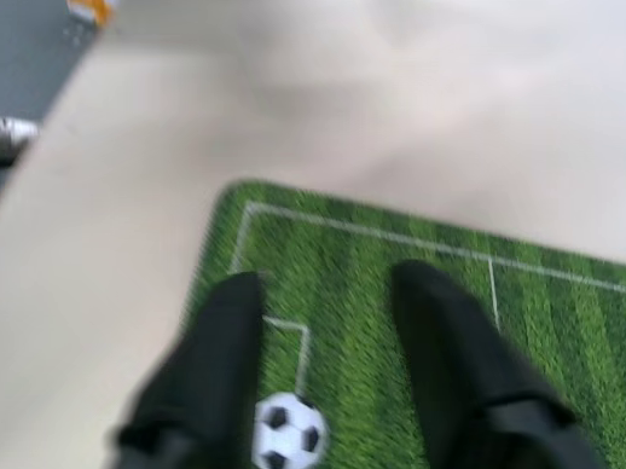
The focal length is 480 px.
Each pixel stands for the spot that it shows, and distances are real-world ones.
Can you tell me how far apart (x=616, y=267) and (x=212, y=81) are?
0.197m

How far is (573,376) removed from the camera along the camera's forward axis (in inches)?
6.81

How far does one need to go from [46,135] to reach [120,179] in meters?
0.036

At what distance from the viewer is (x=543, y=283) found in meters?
0.192

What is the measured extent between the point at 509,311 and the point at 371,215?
0.064m

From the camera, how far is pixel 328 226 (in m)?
0.182

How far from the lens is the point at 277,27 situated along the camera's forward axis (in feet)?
0.820

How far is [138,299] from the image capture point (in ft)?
0.512

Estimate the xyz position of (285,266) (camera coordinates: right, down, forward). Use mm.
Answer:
(-10, 11, 169)

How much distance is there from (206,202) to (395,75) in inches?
5.00

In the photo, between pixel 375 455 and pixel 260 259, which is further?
pixel 260 259

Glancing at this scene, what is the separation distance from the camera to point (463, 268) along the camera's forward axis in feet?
0.611

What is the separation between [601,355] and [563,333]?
16mm

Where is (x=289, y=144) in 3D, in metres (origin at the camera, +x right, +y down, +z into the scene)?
(-0.010, -0.039, 0.206)

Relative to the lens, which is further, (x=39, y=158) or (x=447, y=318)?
(x=39, y=158)

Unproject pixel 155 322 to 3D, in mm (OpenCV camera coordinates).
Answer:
(-51, 28, 153)

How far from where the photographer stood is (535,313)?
0.183 meters

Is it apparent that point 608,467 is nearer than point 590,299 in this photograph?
Yes

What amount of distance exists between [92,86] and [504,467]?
0.208m

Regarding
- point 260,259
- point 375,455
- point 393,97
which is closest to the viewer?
point 375,455

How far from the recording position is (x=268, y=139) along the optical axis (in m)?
0.205

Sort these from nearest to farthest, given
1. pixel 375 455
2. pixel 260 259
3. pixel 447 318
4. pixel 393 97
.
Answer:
pixel 447 318, pixel 375 455, pixel 260 259, pixel 393 97

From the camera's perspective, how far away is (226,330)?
0.073 metres
